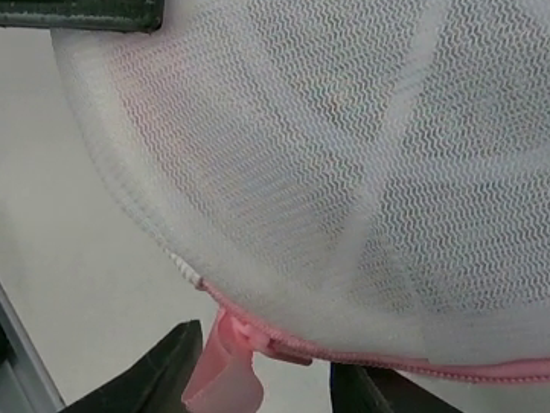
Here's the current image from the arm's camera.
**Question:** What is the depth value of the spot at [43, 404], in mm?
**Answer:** 327

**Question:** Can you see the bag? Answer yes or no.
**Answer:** Yes.

